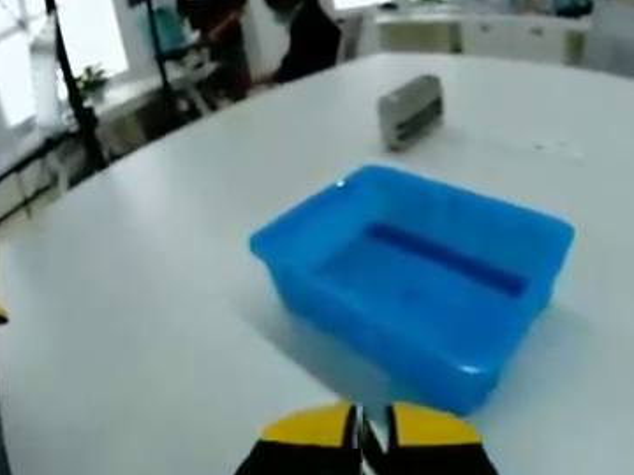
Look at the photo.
Query: Check which of the spot at (294, 14) and the spot at (134, 213) is farther from the camera. Use a full sentence.
Result: Comparing the spot at (294, 14) with the spot at (134, 213), the object at greater depth is the spot at (294, 14).
Query: Check which of the spot at (421, 240) and the spot at (552, 352) is farther from the camera. Use a full sentence.
Result: Comparing the spot at (421, 240) with the spot at (552, 352), the object at greater depth is the spot at (421, 240).
Query: Could you estimate how far the spot at (590, 458) is from the camera, in inches? Use a full sentence.
Result: Along the camera's viewing axis, the spot at (590, 458) is 4.6 inches out.
Query: what's the real distance the spot at (421, 240) to the spot at (294, 14)
I need it in inches. Use a full sentence.
Result: The direct distance between the spot at (421, 240) and the spot at (294, 14) works out to 68.4 inches.
Query: depth from camera for the spot at (582, 440)
I need it in inches. Use a full sentence.
Result: The distance from the camera to the spot at (582, 440) is 5.0 inches.
Query: Camera distance of the spot at (430, 382), in inches? Use a full sentence.
Result: The depth of the spot at (430, 382) is 6.4 inches.
Query: What is the distance between the spot at (582, 440) and the spot at (590, 458), measured point to point, in inches? Use a full sentence.
Result: Measured in 3D, the distance from the spot at (582, 440) to the spot at (590, 458) is 0.4 inches.
Query: So how far is the spot at (552, 352) from the spot at (134, 213), in inches? Use a full sentence.
Result: The distance separating the spot at (552, 352) and the spot at (134, 213) is roughly 18.5 inches.
